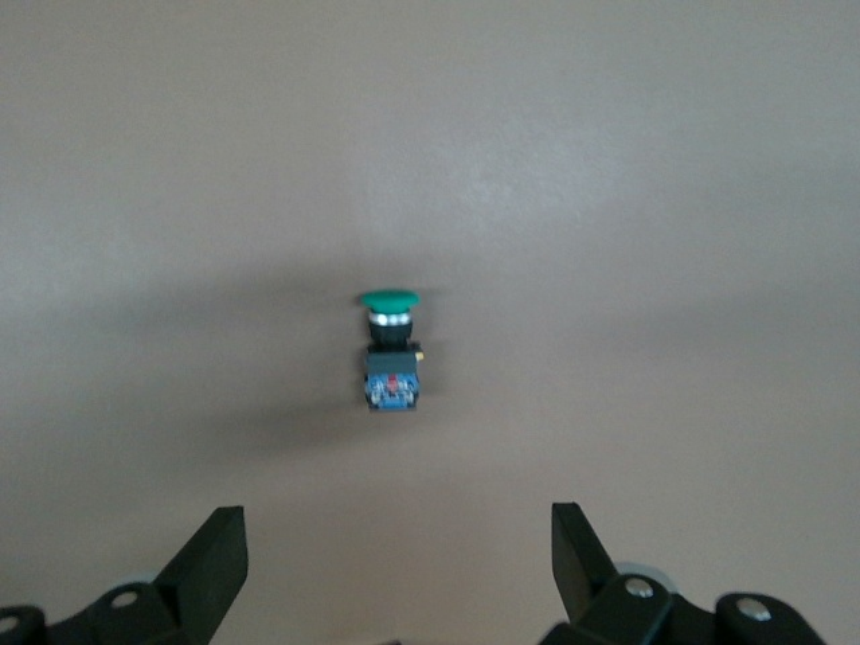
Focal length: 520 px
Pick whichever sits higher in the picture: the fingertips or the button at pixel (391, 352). The button at pixel (391, 352).
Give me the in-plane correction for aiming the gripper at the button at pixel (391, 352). 1.5 cm left / 1.9 cm up.
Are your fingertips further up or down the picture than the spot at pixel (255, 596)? Up.
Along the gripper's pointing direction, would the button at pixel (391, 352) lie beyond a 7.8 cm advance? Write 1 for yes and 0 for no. 1
